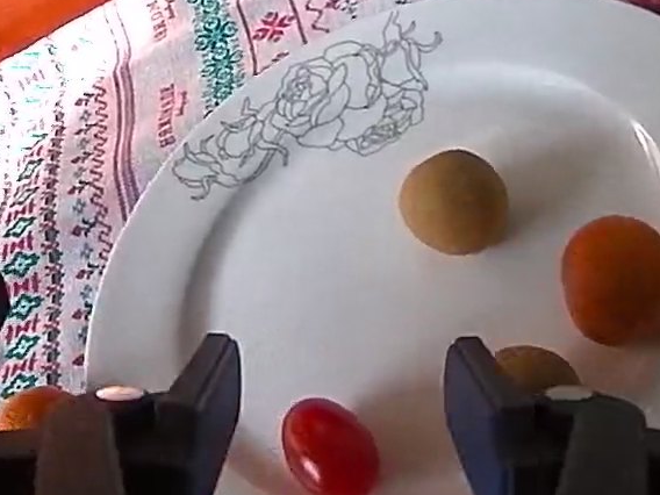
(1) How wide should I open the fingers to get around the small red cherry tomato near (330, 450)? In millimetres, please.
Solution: 28 millimetres
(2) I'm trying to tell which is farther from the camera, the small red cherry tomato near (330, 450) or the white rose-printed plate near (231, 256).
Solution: the white rose-printed plate
